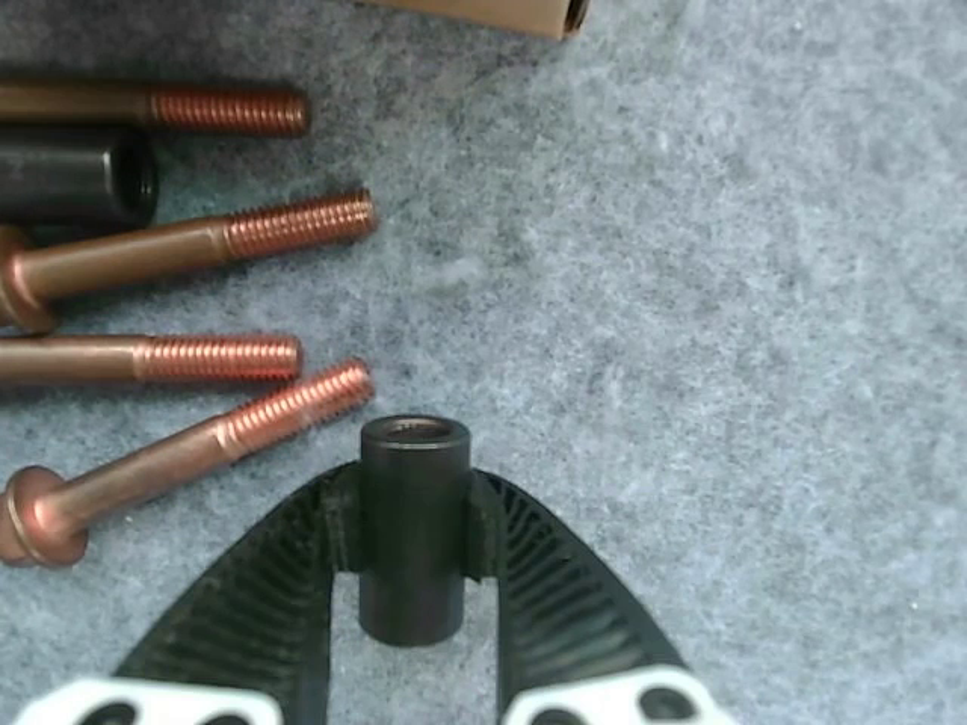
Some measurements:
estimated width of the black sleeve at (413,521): 1.7 centimeters
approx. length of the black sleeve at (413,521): 3.9 centimeters
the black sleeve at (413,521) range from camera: 11.2 centimeters
